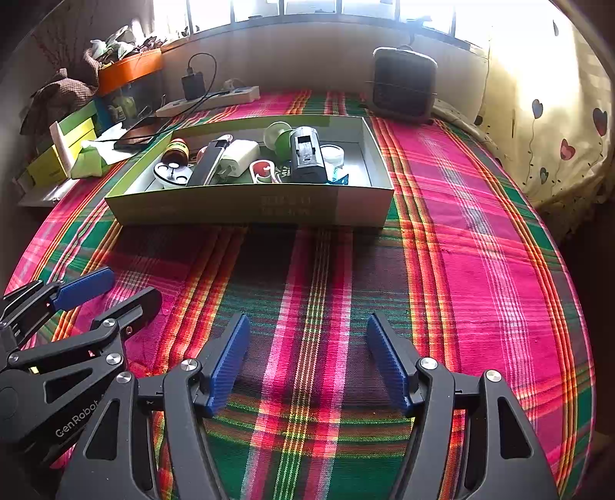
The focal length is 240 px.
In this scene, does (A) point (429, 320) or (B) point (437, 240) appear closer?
(A) point (429, 320)

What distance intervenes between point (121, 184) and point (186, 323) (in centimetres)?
16.1

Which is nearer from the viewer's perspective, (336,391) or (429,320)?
(336,391)

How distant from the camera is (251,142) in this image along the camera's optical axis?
0.216m

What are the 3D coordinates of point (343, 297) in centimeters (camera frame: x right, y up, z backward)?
(2.1, -2.3, -13.5)

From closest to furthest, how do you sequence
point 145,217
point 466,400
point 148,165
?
point 466,400
point 145,217
point 148,165

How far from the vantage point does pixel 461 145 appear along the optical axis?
0.965ft

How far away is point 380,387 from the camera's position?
0.101 m

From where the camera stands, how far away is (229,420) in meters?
0.091

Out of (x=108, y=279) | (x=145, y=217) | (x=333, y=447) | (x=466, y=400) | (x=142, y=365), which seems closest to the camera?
(x=466, y=400)

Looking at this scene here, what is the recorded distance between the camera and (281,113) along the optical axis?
1.131ft

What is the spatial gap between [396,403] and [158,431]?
0.119 meters

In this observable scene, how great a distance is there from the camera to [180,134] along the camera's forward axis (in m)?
0.243

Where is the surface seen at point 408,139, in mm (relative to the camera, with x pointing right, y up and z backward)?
(146, 168, -282)

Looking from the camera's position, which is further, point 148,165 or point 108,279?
point 148,165

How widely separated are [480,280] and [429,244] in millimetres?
49

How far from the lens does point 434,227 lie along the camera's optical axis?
0.169 m

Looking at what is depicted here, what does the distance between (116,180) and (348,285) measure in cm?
34.2

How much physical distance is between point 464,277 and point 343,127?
8.02 inches

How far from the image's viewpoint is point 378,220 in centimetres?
16.3

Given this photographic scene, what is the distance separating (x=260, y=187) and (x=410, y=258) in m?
0.110

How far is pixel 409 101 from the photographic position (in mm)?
300

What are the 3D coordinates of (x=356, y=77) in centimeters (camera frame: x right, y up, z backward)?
(12.1, 43.6, -43.9)
